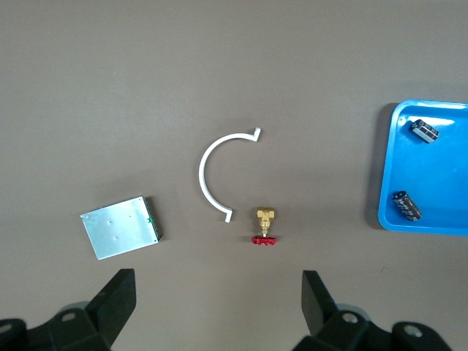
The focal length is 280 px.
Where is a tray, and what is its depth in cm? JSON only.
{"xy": [431, 171], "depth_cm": 58.9}
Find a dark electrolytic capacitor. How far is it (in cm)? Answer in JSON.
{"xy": [402, 199], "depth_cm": 56.7}
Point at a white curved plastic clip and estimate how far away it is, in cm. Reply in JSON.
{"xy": [239, 135], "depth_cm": 55.2}
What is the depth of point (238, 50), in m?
0.554
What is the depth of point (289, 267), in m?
0.614
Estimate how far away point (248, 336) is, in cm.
63.3
